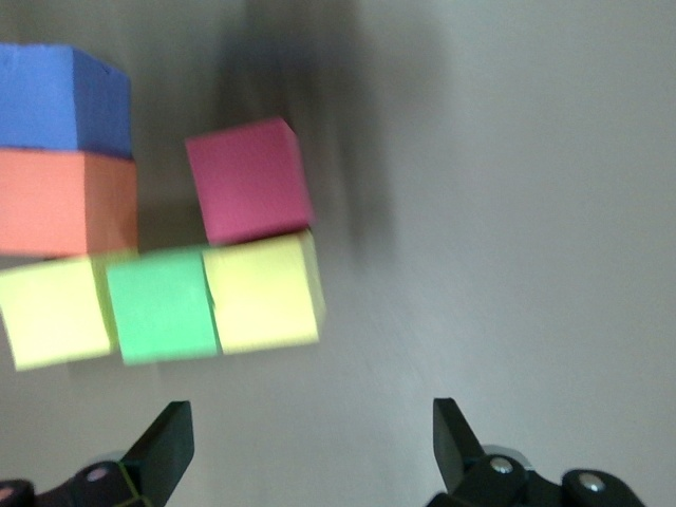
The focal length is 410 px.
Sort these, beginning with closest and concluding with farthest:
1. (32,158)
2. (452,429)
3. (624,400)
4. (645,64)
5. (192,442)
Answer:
(452,429) → (192,442) → (32,158) → (645,64) → (624,400)

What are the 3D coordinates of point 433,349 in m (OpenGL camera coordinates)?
(0.068, -0.069, -0.301)

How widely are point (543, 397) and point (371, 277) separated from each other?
0.516 ft

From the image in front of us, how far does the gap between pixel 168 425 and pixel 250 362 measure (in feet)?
0.597

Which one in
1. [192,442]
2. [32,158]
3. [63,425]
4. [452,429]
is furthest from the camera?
[63,425]

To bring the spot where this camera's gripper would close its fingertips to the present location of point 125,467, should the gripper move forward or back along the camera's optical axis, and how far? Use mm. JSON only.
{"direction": "back", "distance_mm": 54}

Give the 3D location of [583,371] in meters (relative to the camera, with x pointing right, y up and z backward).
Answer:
(0.179, -0.085, -0.298)

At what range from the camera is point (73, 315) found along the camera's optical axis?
0.803ft

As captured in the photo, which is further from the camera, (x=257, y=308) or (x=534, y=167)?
(x=534, y=167)

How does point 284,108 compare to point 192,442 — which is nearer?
point 192,442

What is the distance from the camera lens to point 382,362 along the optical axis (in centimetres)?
30.3

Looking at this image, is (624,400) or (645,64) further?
(624,400)

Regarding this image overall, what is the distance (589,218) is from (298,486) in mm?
296

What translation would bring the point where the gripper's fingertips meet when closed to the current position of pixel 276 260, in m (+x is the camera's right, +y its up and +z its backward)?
(-0.025, 0.057, -0.067)

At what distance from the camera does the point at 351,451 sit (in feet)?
1.028

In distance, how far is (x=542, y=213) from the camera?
285 millimetres

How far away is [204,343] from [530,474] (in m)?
0.189

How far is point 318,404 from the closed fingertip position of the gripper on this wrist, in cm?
15.5

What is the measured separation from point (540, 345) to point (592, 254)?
0.246 ft

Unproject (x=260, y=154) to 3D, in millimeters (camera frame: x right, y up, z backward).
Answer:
(-45, 57, -230)

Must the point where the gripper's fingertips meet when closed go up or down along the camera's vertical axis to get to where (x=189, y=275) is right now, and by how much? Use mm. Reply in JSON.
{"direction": "up", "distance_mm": 48}

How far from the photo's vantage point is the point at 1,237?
9.44 inches

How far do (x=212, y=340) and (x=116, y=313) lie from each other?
6.1 cm

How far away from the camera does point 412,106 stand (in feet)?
0.918

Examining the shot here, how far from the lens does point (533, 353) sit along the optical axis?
0.298 meters

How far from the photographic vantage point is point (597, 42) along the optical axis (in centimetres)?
27.0

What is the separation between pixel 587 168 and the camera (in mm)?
280
